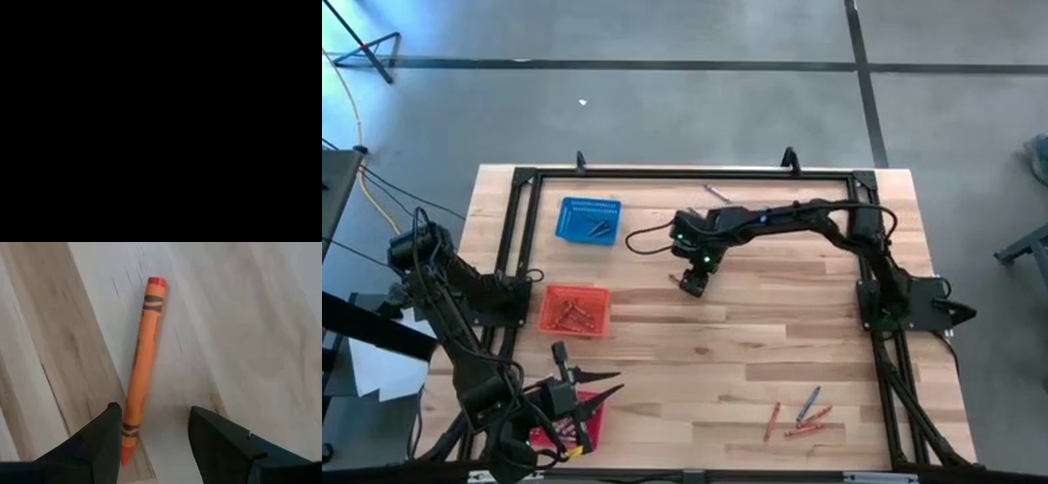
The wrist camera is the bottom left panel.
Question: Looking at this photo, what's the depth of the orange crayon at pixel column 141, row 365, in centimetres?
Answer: approximately 10.7cm

